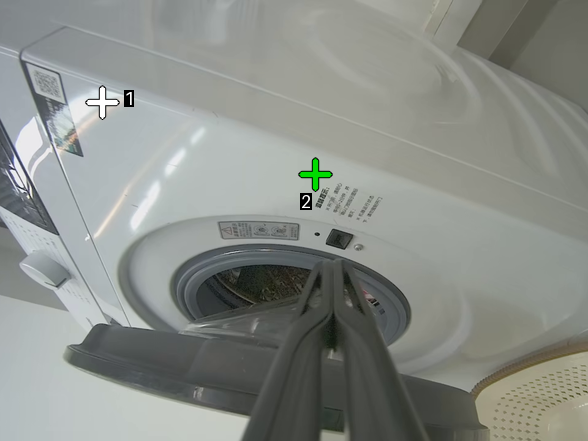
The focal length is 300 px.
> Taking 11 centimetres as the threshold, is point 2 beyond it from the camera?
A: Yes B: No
A
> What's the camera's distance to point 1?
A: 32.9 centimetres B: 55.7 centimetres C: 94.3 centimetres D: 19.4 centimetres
D
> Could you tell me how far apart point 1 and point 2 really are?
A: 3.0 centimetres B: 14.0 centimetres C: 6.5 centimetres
B
